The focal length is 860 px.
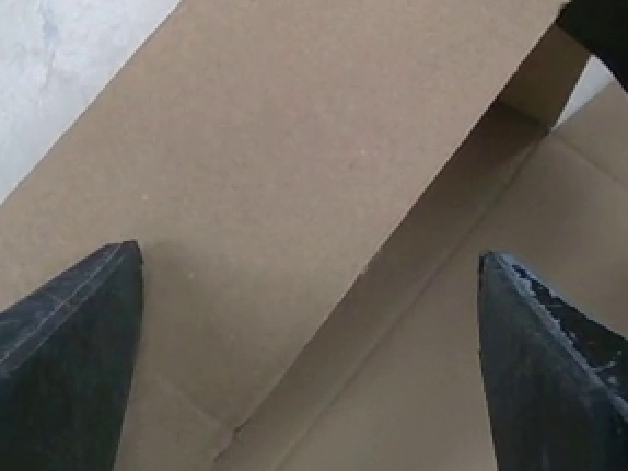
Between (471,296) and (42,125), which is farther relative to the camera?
(42,125)

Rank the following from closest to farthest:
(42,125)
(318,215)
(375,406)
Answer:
(318,215), (375,406), (42,125)

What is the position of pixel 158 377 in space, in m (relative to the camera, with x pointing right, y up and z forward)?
(-0.026, -0.024, 0.150)

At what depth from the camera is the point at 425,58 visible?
0.524 ft

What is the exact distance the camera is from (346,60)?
160mm

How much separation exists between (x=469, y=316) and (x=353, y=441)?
62 mm

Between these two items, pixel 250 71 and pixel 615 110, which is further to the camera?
pixel 615 110

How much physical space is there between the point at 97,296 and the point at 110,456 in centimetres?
2.6

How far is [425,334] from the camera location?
0.324 meters

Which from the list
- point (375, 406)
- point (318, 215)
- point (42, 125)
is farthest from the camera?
point (42, 125)

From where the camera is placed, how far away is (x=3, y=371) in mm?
95

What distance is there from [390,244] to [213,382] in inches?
7.36

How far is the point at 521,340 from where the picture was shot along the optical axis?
0.113 metres

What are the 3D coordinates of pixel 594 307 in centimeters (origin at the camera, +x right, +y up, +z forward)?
(10.6, -2.7, 32.2)

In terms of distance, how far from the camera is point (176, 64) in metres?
0.158

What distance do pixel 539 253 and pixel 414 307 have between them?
0.052 m

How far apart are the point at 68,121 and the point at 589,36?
21.3 centimetres

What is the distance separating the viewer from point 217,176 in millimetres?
155

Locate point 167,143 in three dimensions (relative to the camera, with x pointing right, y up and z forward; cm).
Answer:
(-2.7, 1.7, 15.6)

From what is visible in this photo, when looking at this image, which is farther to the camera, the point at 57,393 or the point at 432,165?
the point at 432,165

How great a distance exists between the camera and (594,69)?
1.107 ft

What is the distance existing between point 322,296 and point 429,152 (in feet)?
0.108

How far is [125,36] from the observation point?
0.355 metres
